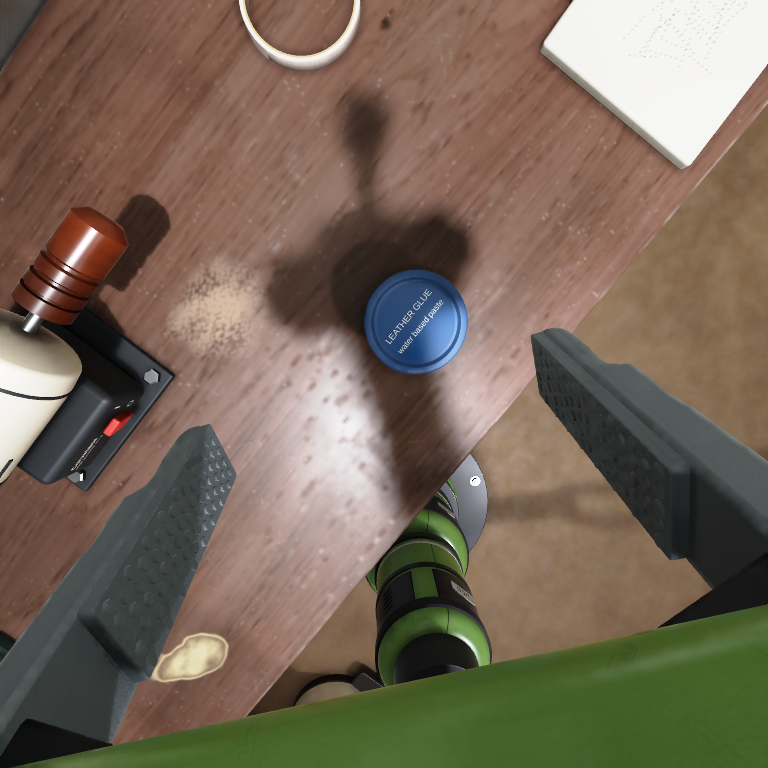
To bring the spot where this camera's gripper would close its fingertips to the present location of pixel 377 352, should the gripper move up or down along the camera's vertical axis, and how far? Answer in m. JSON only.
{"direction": "up", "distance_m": 0.030}

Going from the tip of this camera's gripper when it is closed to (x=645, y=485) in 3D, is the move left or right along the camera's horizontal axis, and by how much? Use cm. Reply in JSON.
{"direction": "right", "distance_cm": 5.1}

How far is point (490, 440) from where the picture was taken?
3.831 ft

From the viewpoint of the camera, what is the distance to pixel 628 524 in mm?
1206

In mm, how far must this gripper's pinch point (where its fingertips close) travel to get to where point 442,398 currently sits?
219

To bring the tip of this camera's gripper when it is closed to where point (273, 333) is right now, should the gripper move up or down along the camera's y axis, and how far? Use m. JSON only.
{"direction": "up", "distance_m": 0.048}

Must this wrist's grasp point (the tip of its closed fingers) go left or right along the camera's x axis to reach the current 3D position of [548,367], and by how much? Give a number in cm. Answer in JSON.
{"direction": "right", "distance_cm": 5.0}

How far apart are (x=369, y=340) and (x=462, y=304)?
0.07m

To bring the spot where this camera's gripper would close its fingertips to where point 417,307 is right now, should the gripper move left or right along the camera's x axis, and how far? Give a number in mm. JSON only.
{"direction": "right", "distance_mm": 26}

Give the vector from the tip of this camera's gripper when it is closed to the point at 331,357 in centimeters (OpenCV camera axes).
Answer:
(-3.8, -2.9, 20.7)

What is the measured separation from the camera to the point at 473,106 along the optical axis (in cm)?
33.2

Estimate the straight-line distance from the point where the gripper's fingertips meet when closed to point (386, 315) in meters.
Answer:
0.17

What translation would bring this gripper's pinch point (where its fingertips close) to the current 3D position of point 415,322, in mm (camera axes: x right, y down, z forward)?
(25, -51, 166)

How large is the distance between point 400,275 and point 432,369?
0.07m

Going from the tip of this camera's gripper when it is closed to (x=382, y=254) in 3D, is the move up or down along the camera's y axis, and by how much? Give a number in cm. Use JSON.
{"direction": "up", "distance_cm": 10.8}

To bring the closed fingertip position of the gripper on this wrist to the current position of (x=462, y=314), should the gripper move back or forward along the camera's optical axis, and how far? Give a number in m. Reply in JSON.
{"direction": "forward", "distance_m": 0.165}

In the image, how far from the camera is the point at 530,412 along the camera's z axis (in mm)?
1161

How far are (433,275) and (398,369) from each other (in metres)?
0.07

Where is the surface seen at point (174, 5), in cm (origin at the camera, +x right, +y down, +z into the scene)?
(-14.9, -26.9, 31.9)

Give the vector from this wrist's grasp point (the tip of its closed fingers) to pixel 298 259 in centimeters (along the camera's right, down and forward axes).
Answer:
(-6.2, -10.3, 19.7)
